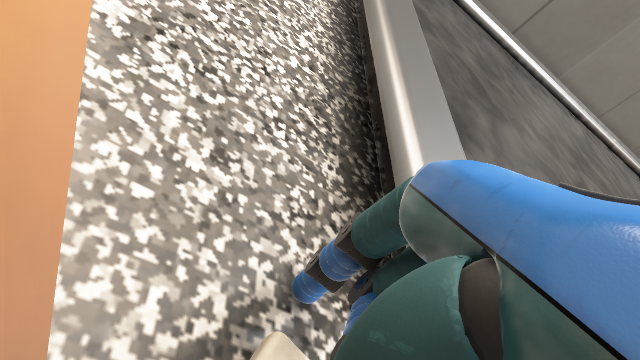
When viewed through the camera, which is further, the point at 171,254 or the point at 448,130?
the point at 448,130

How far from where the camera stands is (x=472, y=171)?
113 mm

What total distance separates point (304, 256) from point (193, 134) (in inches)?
3.04

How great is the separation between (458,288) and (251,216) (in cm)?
14.3

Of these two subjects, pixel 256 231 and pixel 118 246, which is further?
pixel 256 231

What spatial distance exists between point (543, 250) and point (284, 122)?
0.723 feet

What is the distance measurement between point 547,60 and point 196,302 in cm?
139.1

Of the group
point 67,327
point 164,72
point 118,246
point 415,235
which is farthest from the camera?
point 164,72

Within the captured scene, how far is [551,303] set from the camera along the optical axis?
6.5 centimetres

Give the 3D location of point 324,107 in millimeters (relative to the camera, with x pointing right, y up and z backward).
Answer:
(3, 49, -326)

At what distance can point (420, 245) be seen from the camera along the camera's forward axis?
4.52 inches

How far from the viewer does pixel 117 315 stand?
151mm

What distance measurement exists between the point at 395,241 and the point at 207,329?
0.074 metres

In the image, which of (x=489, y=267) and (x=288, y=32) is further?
(x=288, y=32)

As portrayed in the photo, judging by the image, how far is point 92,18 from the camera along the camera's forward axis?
0.224 meters

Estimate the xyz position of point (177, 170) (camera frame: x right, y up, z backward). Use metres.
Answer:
(-0.061, 0.004, -0.203)

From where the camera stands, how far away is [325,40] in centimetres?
39.7

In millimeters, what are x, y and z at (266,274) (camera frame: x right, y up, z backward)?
(-23, -40, -202)

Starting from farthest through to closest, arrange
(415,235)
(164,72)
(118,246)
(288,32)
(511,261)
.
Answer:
(288,32), (164,72), (118,246), (415,235), (511,261)

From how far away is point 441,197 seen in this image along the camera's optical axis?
111 millimetres

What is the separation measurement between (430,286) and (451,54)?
470 mm

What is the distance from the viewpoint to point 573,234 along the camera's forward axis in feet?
0.233

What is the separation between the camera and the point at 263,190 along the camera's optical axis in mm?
233
